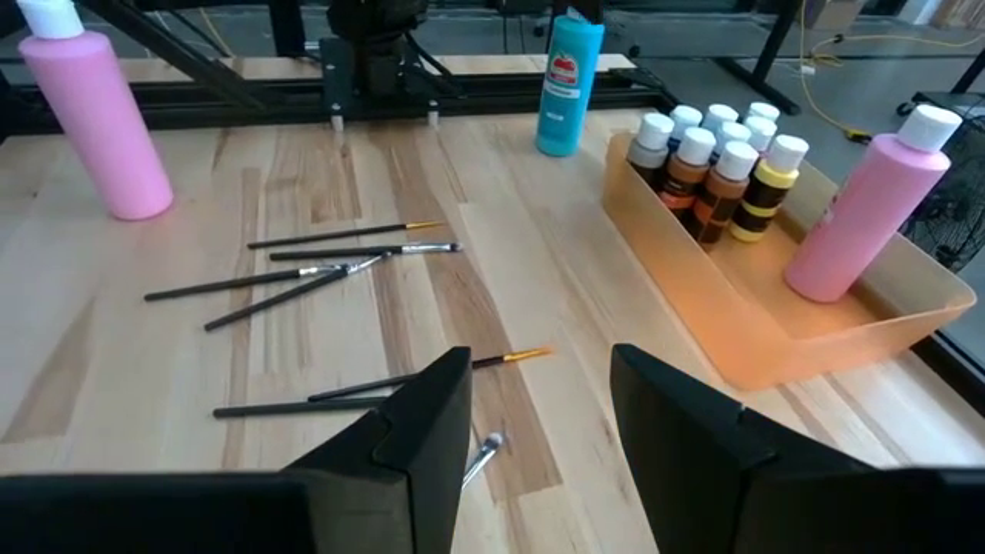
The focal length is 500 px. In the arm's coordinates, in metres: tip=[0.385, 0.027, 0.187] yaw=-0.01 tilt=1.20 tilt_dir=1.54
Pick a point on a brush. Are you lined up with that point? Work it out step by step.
Brush: pixel (370, 387)
Going straight down, the gripper lands: below the picture
Gap right in the picture ≈ -0.088 m
Gap up in the picture ≈ 0.122 m
Picture right, in the arm's axes = (cos(yaw), sin(yaw)) = (cos(-0.01), sin(-0.01)) = (1.000, -0.010)
Picture up, in the arm's axes = (-sin(yaw), cos(yaw)) = (0.010, 1.000)
Move = gap right × picture right + gap up × picture up = -0.088 × (1.000, -0.010) + 0.122 × (0.010, 1.000) = (-0.087, 0.123) m
Target = tip + move = (0.385, 0.027) + (-0.087, 0.123) = (0.298, 0.150) m
Distance to move = √((-0.087)² + 0.123²) = 0.151 m
Lined up (within 0.02 m)? 0.151 ≥ 0.02, so no
